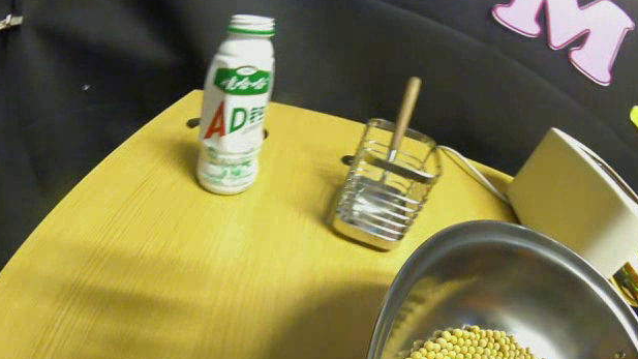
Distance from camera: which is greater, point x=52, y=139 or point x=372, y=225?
Point x=52, y=139
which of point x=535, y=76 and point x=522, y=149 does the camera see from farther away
Point x=522, y=149
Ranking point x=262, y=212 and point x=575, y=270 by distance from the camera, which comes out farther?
Point x=262, y=212
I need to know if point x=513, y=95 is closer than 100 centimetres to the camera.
Yes
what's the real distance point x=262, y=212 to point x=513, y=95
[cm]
62.3 centimetres
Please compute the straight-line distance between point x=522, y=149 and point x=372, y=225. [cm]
60.1 centimetres
